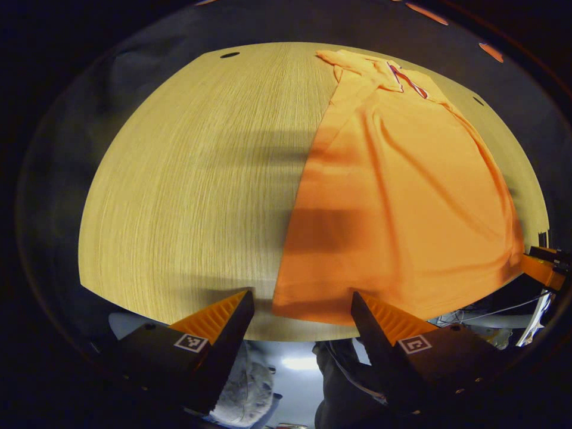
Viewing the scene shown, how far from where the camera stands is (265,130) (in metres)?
0.20

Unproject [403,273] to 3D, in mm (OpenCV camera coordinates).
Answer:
(113, 66, 151)

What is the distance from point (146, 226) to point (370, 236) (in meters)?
0.24

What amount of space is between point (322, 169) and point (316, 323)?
0.17m

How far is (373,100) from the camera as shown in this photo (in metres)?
0.22

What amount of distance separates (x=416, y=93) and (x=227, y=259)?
44.1cm

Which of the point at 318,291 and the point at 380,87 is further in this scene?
the point at 380,87

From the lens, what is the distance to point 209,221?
17.2cm

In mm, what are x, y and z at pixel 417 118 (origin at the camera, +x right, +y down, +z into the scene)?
(201, -176, 210)

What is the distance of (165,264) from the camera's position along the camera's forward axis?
161mm

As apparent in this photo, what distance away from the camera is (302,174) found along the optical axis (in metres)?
0.18

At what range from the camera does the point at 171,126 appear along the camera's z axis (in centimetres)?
21.9

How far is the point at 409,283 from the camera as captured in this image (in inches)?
5.81

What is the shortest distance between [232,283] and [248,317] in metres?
0.04

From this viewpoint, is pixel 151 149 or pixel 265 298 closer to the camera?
pixel 265 298

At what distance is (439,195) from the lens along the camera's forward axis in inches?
6.86

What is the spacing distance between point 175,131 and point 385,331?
12.87 inches

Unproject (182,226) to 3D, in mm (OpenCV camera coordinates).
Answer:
(-105, 13, 172)

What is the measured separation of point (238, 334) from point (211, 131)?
0.24 m

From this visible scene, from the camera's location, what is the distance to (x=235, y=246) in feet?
0.54
